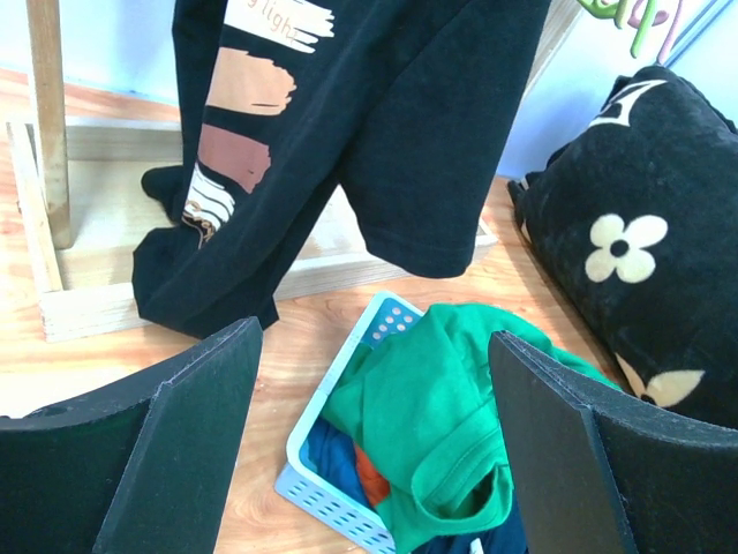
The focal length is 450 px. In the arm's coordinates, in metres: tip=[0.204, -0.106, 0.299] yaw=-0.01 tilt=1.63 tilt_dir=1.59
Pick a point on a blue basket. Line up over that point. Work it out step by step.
Blue basket: pixel (388, 314)
Where the gripper would land: (214, 540)
Gap right in the image ≈ 0.114 m
Gap up in the image ≈ 0.217 m
Image right, in the arm's axes = (cos(yaw), sin(yaw)) = (cos(-0.01), sin(-0.01)) = (1.000, -0.010)
Image up, in the arm's axes = (-sin(yaw), cos(yaw)) = (0.010, 1.000)
Move = gap right * image right + gap up * image up = 0.114 * (1.000, -0.010) + 0.217 * (0.010, 1.000) = (0.116, 0.216) m
Goal = tip + move = (0.204, -0.106) + (0.116, 0.216) = (0.320, 0.110) m
Length of the move = sqrt(0.116^2 + 0.216^2) = 0.245 m
Lined up to begin with (within 0.02 m)? 0.245 >= 0.02, so no
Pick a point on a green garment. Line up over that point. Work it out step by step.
Green garment: pixel (411, 398)
Where the gripper would land: (214, 540)
Gap right in the image ≈ 0.089 m
Gap up in the image ≈ 0.068 m
Image right, in the arm's axes = (cos(yaw), sin(yaw)) = (cos(-0.01), sin(-0.01)) = (1.000, -0.010)
Image up, in the arm's axes = (-sin(yaw), cos(yaw)) = (0.010, 1.000)
Move = gap right * image right + gap up * image up = 0.089 * (1.000, -0.010) + 0.068 * (0.010, 1.000) = (0.090, 0.067) m
Goal = tip + move = (0.204, -0.106) + (0.090, 0.067) = (0.294, -0.039) m
Length of the move = sqrt(0.090^2 + 0.067^2) = 0.112 m
Lined up to begin with (within 0.02 m)? 0.112 >= 0.02, so no
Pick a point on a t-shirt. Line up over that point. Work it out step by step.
T-shirt: pixel (388, 98)
Where the gripper would land: (214, 540)
Gap right in the image ≈ -0.006 m, ignoring height (the point only appears right of the landing spot because of the viewpoint)
Gap up in the image ≈ 0.130 m
Image right, in the arm's axes = (cos(yaw), sin(yaw)) = (cos(-0.01), sin(-0.01)) = (1.000, -0.010)
Image up, in the arm's axes = (-sin(yaw), cos(yaw)) = (0.010, 1.000)
Move = gap right * image right + gap up * image up = -0.006 * (1.000, -0.010) + 0.130 * (0.010, 1.000) = (-0.005, 0.130) m
Goal = tip + move = (0.204, -0.106) + (-0.005, 0.130) = (0.199, 0.024) m
Length of the move = sqrt((-0.005)^2 + 0.130^2) = 0.130 m
Lined up to begin with (within 0.02 m)? 0.130 >= 0.02, so no
